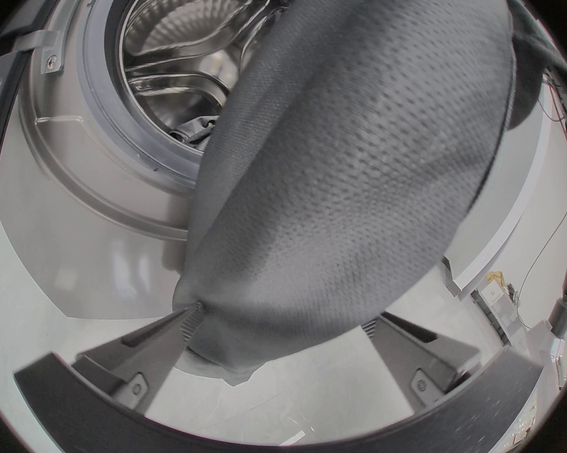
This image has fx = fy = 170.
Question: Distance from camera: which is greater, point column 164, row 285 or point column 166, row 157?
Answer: Point column 164, row 285

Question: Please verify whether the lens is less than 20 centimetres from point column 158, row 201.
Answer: Yep

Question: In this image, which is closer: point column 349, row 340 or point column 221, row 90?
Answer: Point column 221, row 90

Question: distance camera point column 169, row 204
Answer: 14.2 centimetres

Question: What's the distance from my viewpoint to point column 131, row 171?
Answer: 10.3 centimetres

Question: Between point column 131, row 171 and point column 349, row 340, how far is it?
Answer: 58.7 centimetres

